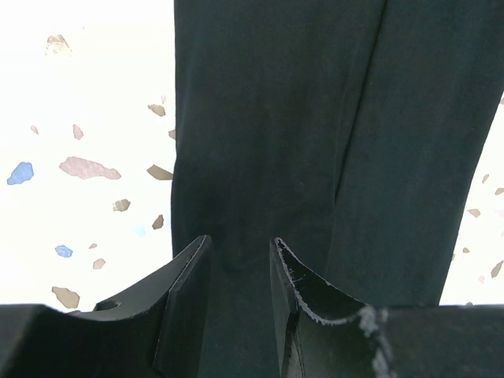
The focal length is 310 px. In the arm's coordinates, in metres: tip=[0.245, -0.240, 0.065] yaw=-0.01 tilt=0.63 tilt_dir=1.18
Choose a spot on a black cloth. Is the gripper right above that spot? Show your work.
Black cloth: pixel (335, 118)
Going straight down, the gripper lands at: (221, 208)
Error right in the image ≈ 0.077 m
Error up in the image ≈ 0.057 m
Image right, in the arm's axes = (cos(yaw), sin(yaw)) = (cos(-0.01), sin(-0.01)) = (1.000, -0.010)
Image up, in the arm's axes = (-sin(yaw), cos(yaw)) = (0.010, 1.000)
Move = error right · image right + error up · image up = 0.077 · (1.000, -0.010) + 0.057 · (0.010, 1.000) = (0.078, 0.056) m
Target = tip + move = (0.245, -0.240) + (0.078, 0.056) = (0.323, -0.184) m
Length of the move = √(0.078² + 0.056²) = 0.096 m
Lined up (within 0.02 m)? 0.096 ≥ 0.02, so no
